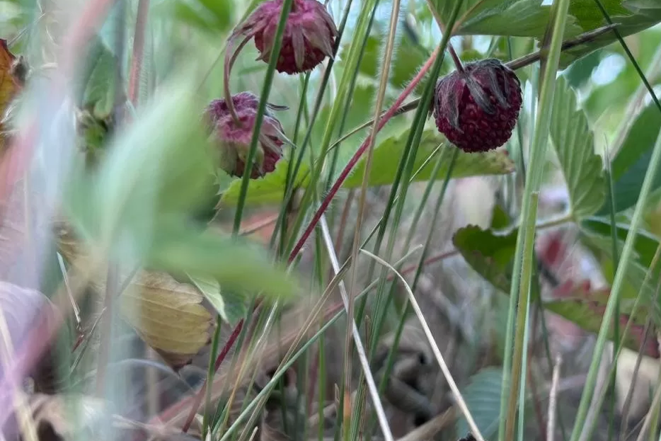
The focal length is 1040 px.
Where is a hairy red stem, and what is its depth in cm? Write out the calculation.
Position in the image: (358, 157)
Edge pixels: (287, 260), (434, 52)
Size in the image = √((434 − 287)² + (260 − 52)²) = 255 px
Physical size ≈ 3.8 cm
Depth = focal length × physical size / size in the image = 1040 × 3.8 / 255 = 15.5 cm
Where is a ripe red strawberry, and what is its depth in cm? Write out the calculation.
Position in the image: (296, 32)
Edge pixels: (245, 22), (334, 42)
Size in the image = √((334 − 245)² + (42 − 22)²) = 91 px
Physical size ≈ 1.3 cm
Depth = focal length × physical size / size in the image = 1040 × 1.3 / 91 = 14.9 cm
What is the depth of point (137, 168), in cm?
7.8
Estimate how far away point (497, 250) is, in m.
0.215
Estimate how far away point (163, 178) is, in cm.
7.7
